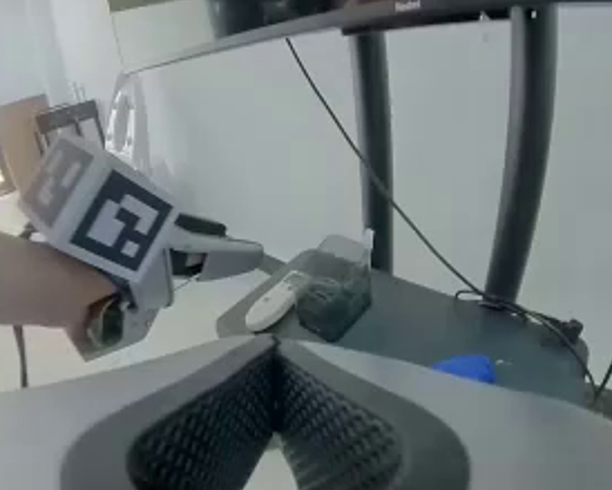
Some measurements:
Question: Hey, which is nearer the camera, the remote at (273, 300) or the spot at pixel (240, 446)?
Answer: the spot at pixel (240, 446)

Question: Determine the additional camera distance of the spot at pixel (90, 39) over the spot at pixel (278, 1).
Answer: approximately 63.9 in

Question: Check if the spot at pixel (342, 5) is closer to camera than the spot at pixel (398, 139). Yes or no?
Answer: yes

